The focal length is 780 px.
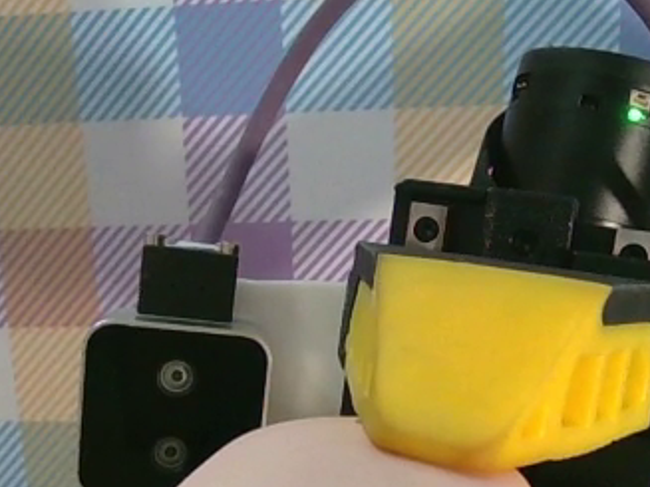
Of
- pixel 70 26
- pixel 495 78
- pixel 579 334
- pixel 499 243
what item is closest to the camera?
pixel 579 334

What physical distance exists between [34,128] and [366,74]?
11.29 inches

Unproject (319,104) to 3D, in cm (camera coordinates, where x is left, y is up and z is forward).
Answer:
(0.4, 11.1, 65.4)

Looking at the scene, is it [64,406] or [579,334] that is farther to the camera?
[64,406]

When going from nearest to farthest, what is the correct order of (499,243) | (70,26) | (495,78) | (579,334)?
1. (579,334)
2. (499,243)
3. (495,78)
4. (70,26)

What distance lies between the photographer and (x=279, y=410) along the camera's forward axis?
0.615 feet

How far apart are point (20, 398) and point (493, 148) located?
59.8 cm

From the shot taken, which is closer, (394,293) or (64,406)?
(394,293)

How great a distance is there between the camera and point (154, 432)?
0.570ft

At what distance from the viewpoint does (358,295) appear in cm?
14.2

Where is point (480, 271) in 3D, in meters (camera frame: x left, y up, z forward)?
(-0.022, -0.004, 0.110)

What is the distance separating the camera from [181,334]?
6.80 inches

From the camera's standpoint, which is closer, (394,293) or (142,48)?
(394,293)

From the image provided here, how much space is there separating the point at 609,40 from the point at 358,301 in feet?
1.806

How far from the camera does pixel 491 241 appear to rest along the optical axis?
0.170 metres

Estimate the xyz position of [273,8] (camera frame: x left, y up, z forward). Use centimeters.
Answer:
(4.0, 18.6, 65.4)

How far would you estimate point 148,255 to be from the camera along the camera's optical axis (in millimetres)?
184

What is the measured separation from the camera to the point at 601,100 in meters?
0.225

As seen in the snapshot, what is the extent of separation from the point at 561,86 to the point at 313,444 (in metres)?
0.171

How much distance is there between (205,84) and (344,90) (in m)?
0.116

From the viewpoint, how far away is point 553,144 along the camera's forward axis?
0.229 m

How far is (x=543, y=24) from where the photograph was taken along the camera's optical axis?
2.047 feet

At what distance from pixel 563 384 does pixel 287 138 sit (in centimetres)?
57.4
